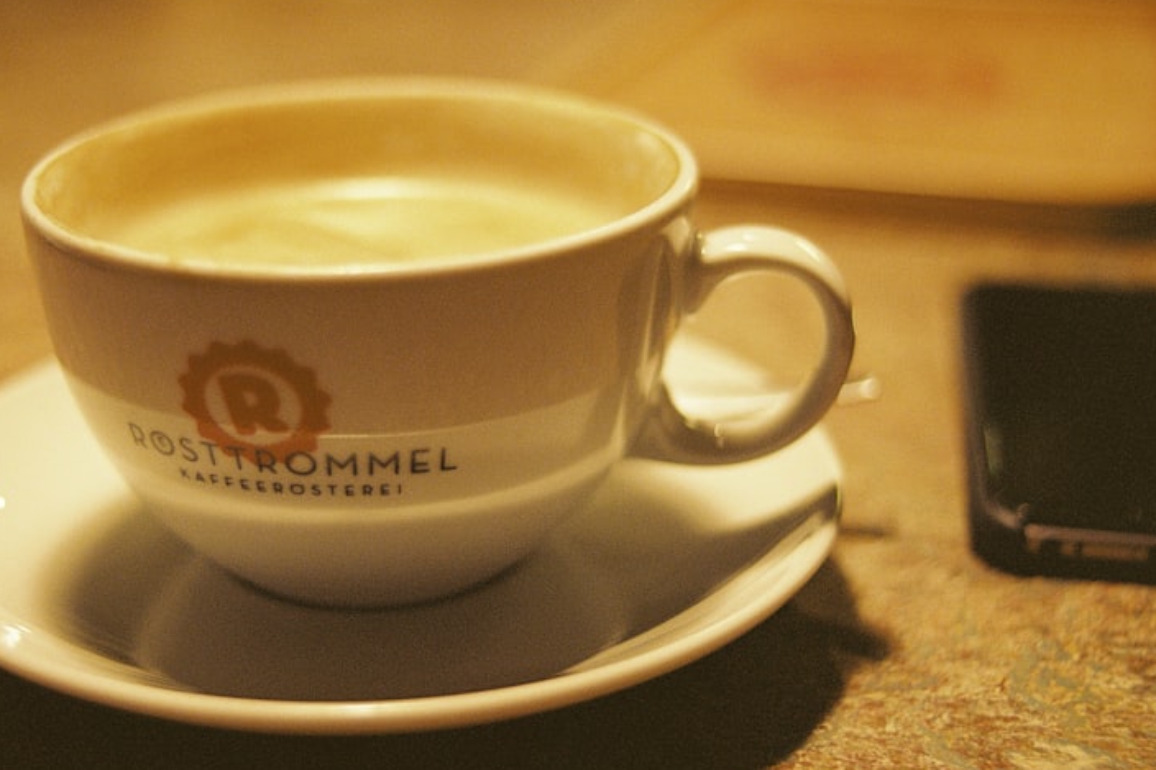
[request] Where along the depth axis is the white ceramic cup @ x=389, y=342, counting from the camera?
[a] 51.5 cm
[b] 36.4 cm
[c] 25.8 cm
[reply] [c] 25.8 cm
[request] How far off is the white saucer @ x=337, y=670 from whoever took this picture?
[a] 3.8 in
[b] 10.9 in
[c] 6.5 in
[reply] [b] 10.9 in
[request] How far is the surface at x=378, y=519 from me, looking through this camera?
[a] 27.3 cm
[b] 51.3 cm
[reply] [a] 27.3 cm
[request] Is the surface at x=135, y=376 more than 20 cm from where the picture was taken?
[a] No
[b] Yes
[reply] [b] Yes
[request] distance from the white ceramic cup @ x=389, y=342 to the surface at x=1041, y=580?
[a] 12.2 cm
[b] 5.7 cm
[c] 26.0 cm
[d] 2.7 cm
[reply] [a] 12.2 cm
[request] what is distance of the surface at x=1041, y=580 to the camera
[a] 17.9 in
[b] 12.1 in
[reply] [b] 12.1 in
